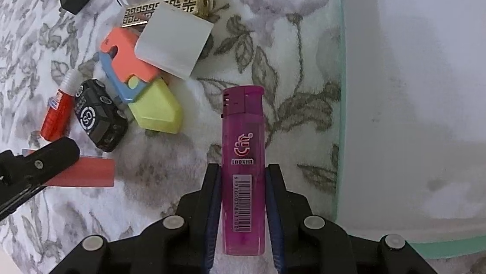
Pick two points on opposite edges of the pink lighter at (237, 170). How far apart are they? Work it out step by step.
True size ≈ 1.8 cm
Endpoints: (222, 170), (264, 170)
Apparent size = 264 − 222 = 42 px
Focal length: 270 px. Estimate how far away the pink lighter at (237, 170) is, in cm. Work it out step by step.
Distance from the camera = focal length × true size ÷ apparent size = 270 × 1.8 ÷ 42 = 11.6 cm
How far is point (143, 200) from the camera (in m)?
0.178
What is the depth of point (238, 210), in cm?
10.6
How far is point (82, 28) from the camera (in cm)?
25.4
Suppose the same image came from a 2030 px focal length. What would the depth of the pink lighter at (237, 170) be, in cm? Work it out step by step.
Distance from the camera = focal length × true size ÷ apparent size = 2030 × 1.8 ÷ 42 = 87.0 cm
